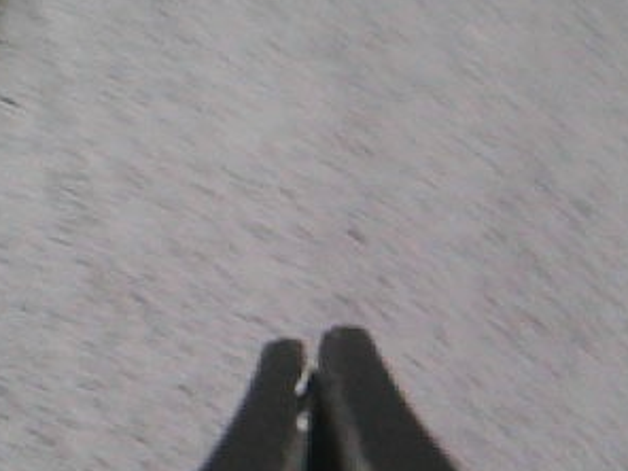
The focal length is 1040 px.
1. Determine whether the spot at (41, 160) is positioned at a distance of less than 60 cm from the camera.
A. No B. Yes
B.
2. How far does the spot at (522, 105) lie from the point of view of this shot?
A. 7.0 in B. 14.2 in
B.
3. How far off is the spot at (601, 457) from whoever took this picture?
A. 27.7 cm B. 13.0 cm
A.
